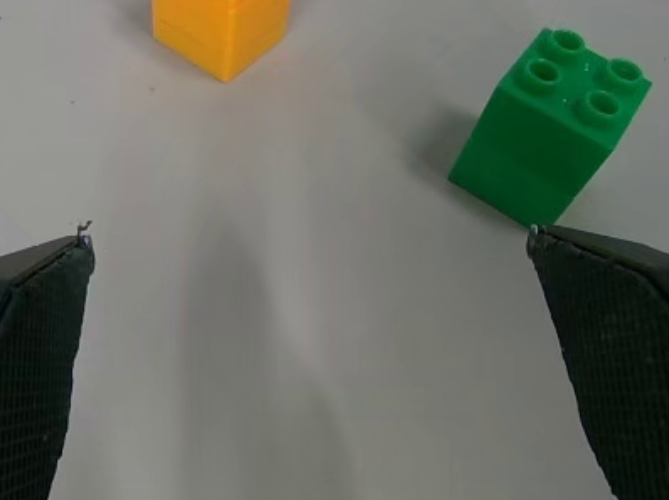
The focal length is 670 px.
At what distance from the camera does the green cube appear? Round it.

6 in

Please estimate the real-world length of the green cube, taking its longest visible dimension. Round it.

2 in

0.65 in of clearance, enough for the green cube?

no

